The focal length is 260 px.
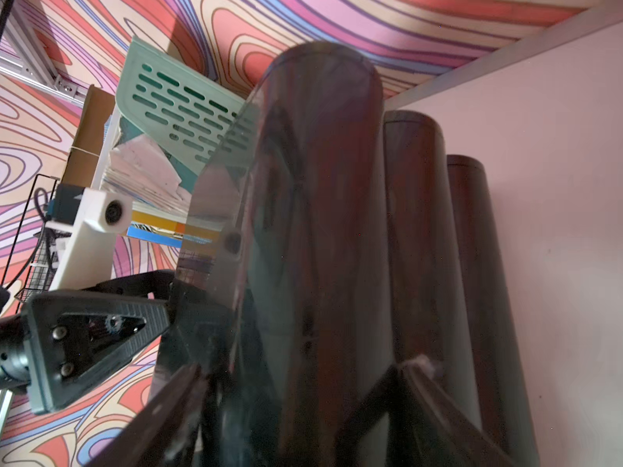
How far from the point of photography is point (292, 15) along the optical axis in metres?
0.29

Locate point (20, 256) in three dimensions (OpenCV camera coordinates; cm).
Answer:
(-63.8, 4.7, 55.8)

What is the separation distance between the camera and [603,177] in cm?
16.4

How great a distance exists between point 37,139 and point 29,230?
19.0 centimetres

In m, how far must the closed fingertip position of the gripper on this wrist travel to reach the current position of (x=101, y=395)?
0.87

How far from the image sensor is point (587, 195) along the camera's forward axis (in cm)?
16.7

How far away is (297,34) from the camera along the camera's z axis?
311 mm

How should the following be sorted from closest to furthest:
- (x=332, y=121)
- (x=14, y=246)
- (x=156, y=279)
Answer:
(x=332, y=121)
(x=156, y=279)
(x=14, y=246)

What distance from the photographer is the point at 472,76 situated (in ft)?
0.85

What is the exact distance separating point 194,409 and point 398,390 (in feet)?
0.20

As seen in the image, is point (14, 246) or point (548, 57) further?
point (14, 246)

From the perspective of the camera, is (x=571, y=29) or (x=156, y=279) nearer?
(x=571, y=29)

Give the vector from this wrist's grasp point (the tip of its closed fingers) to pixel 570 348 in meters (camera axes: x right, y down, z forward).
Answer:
(0.153, 0.012, 0.062)

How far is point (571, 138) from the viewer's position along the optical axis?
0.18 metres

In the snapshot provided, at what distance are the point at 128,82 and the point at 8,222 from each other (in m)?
0.51

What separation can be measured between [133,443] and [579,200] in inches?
9.70

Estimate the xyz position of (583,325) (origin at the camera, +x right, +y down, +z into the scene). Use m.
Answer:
(0.157, 0.049, 0.155)

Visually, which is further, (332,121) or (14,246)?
(14,246)

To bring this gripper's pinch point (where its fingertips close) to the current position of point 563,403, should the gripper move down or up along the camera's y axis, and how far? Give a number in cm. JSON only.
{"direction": "down", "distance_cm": 4.0}

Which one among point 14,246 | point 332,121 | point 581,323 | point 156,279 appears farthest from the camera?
point 14,246

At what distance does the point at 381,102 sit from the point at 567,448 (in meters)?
0.20

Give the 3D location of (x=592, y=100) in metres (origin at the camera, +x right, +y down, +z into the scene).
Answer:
(0.186, -0.082, 0.177)

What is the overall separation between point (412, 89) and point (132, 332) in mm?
374

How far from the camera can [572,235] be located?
16.8cm

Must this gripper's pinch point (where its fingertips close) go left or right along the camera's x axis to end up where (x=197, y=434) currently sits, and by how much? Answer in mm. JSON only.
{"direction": "left", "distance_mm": 32}

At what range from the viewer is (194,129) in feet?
1.18

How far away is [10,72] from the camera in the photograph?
1.708 ft
